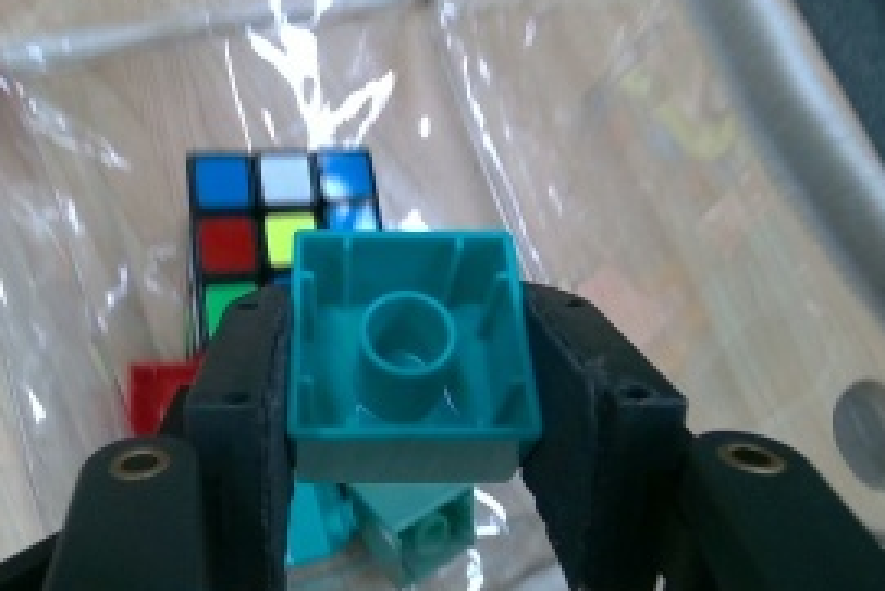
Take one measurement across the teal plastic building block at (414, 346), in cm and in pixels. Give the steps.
Real size ≈ 3.7 cm
Edge pixels: (414, 233), (414, 481)
Size in pixels = 481 − 233 = 248 px
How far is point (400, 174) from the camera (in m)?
0.281
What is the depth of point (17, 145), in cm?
24.7
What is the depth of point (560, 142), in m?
0.306
